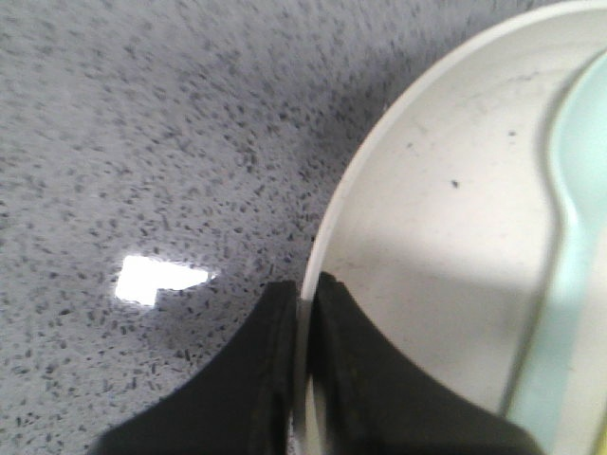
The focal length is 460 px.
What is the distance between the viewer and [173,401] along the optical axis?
68 mm

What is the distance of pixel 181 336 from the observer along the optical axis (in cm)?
16.3

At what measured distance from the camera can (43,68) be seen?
0.16 metres

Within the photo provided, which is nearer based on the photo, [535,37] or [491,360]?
[535,37]

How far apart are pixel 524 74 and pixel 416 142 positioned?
0.04m

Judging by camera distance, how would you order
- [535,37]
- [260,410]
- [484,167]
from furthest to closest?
[484,167]
[535,37]
[260,410]

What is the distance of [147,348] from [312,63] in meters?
0.12

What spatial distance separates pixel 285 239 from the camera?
163mm

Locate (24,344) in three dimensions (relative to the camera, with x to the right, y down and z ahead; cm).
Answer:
(-9.7, 4.8, 16.2)

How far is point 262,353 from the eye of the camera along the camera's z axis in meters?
0.08

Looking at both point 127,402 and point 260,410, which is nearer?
point 260,410

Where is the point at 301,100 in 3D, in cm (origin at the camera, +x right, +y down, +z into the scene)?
(-0.1, -3.7, 16.3)

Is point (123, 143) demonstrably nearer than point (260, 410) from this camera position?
No

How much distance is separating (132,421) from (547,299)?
0.482ft

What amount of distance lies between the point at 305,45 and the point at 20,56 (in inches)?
3.90

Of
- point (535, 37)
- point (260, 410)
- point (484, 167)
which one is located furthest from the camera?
point (484, 167)

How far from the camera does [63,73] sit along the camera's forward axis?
6.40 inches

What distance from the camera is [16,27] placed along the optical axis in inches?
6.39

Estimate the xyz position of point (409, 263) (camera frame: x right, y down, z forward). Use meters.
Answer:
(0.035, 0.019, 0.154)

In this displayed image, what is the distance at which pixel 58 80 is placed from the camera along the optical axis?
0.533 ft

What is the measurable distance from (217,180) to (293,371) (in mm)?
80

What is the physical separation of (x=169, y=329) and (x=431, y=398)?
116 mm

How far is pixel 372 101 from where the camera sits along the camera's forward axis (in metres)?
0.16
